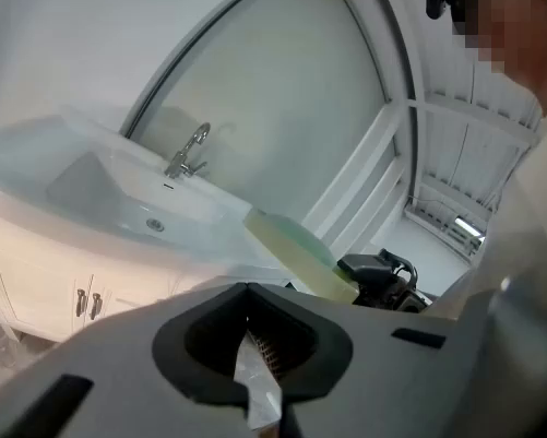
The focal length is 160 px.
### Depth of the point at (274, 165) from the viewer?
About 106.7 centimeters

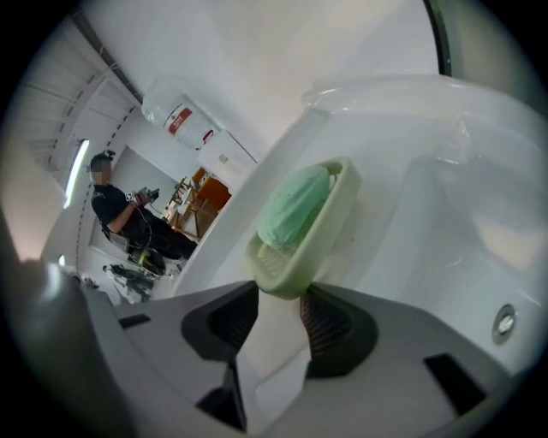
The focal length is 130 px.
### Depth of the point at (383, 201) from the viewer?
About 10.1 centimeters

